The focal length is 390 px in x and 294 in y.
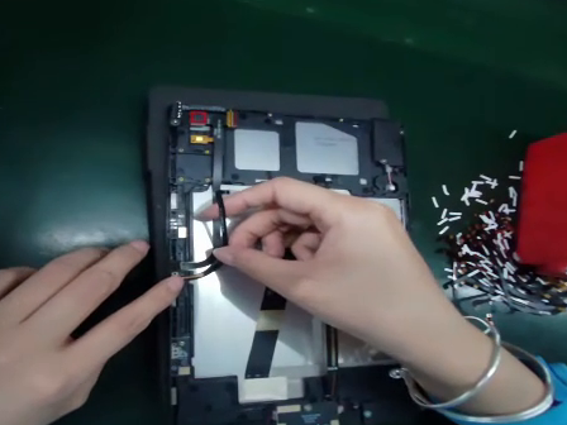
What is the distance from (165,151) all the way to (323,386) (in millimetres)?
193

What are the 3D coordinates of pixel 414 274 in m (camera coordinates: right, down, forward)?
(0.050, 0.033, 0.166)

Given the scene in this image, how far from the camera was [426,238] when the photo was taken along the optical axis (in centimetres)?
29.9

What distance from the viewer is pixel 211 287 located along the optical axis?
8.04 inches

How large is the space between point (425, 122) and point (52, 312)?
0.299 meters

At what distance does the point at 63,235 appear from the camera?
0.688 ft

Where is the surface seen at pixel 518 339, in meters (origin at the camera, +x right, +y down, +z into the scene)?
(0.169, 0.127, 0.323)

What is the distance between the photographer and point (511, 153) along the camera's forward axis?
352mm

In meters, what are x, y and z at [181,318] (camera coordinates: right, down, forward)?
(-0.054, 0.074, 0.194)

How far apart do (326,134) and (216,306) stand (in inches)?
5.91

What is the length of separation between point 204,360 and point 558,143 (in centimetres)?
31.2

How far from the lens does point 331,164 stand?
252mm

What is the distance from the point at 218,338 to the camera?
200 mm

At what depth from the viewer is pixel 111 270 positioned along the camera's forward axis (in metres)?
0.158

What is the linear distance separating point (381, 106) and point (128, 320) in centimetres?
23.1

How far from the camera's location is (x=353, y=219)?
0.166 metres

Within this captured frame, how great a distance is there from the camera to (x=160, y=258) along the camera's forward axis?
0.654ft
